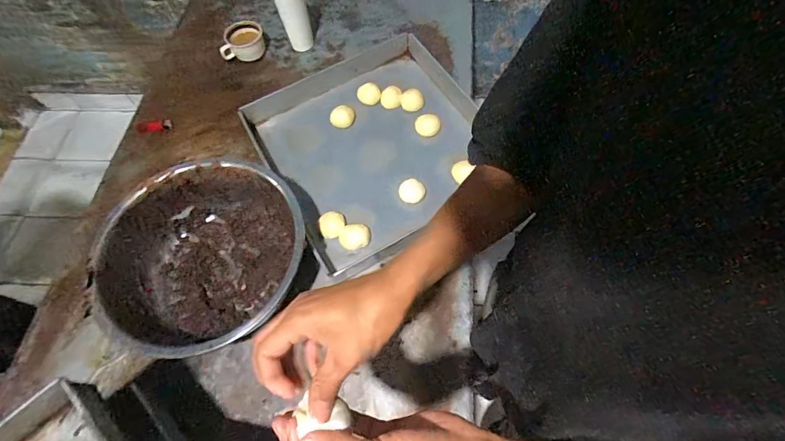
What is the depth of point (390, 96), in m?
0.918
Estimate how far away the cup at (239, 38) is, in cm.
101.9
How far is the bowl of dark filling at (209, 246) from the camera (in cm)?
71.6
